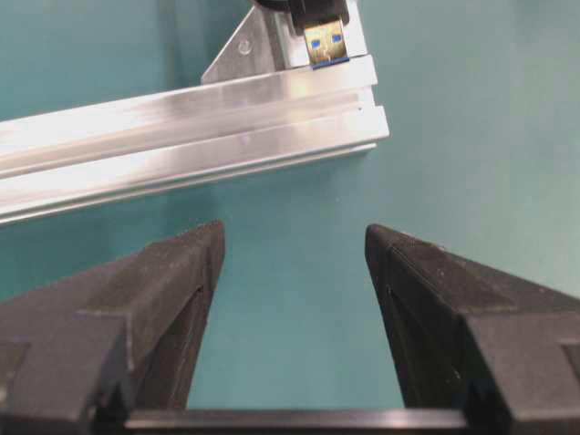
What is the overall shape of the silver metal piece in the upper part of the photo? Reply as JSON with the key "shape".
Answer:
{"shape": "long and straight, like a bar"}
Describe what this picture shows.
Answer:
A silver metal rail with a bracket and a USB-type plug at its end lies over a teal surface, with two dark gripper fingers in the foreground.
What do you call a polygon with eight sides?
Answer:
An octagon
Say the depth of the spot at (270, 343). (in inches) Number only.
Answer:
8.8
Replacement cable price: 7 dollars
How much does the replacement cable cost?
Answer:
7 dollars
